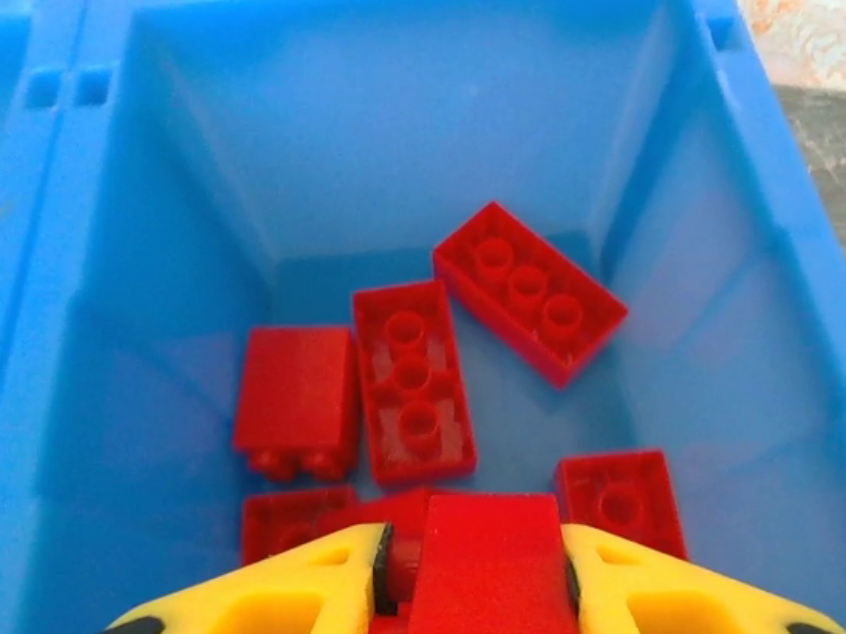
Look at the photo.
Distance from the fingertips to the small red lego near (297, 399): 0.104 metres.
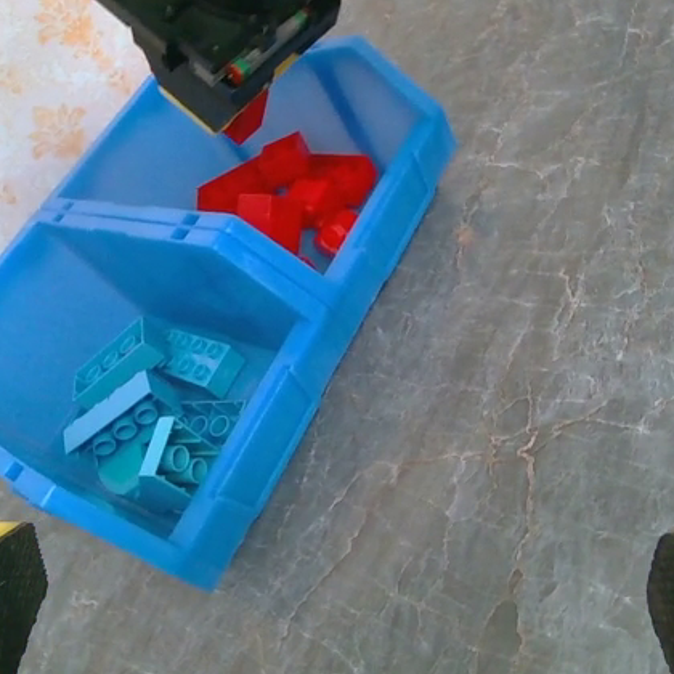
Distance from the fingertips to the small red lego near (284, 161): 0.401 metres.
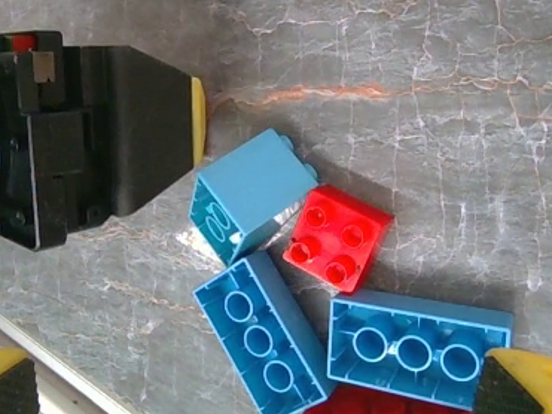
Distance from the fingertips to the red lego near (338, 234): 0.131 metres.
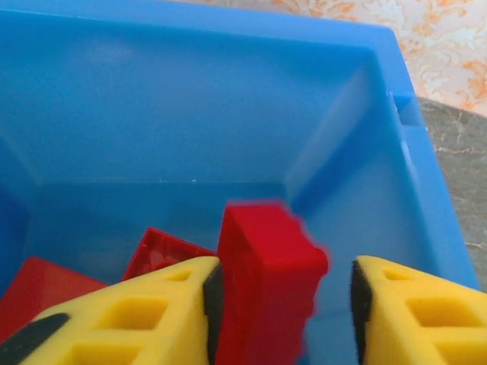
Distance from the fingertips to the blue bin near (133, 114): 0.089 metres.
